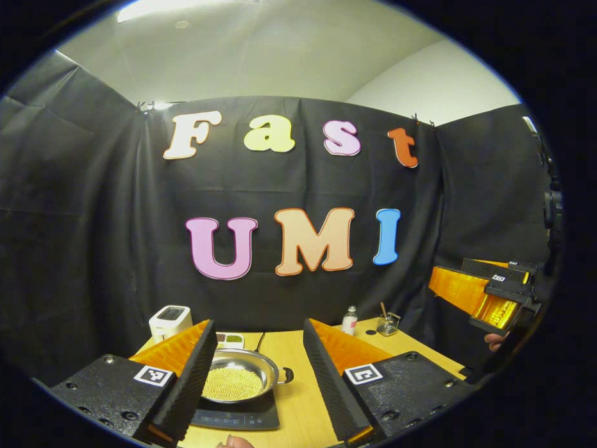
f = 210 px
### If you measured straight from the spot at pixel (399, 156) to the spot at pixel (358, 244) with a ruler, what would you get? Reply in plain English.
Roughly 579 mm in a straight line.

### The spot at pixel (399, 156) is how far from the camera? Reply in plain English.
941 mm or so.

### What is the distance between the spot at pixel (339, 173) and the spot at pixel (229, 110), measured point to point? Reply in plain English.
About 644 mm.

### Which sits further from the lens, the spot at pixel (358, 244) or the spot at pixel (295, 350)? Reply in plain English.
It's the spot at pixel (358, 244).

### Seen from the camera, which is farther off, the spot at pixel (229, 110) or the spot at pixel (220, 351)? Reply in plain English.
That would be the spot at pixel (229, 110).

